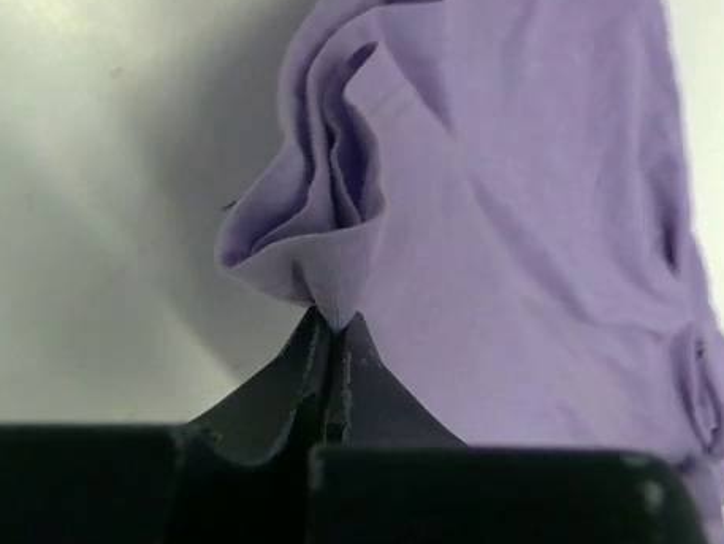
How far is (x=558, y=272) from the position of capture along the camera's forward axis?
37.2cm

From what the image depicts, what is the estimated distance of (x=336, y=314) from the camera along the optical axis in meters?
0.138

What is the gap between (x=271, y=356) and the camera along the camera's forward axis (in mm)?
305

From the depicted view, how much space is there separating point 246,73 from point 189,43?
0.082ft

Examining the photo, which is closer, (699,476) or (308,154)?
(308,154)

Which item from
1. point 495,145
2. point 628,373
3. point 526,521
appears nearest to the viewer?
point 526,521

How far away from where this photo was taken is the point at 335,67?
0.261 m

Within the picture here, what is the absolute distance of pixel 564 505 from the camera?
32 millimetres

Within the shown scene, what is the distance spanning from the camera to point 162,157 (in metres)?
0.246

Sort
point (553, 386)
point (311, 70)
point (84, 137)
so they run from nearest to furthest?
point (84, 137), point (311, 70), point (553, 386)

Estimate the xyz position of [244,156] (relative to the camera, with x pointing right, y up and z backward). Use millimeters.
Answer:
(-50, 49, -262)

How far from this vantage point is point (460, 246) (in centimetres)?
32.8

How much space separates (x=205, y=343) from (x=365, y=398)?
0.676 ft

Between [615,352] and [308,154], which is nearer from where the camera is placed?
[308,154]

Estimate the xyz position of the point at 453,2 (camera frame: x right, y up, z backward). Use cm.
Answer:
(4.3, 12.6, -28.4)

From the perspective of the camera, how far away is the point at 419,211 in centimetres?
30.5

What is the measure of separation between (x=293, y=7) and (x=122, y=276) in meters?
0.132

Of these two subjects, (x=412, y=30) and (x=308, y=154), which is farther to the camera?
(x=412, y=30)

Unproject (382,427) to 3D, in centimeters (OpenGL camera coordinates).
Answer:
(0.3, -2.0, -8.0)

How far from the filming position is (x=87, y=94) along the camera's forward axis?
226mm

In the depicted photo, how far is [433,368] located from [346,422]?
0.874ft

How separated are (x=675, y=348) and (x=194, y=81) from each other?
1.324 ft

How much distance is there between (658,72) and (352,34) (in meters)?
0.216
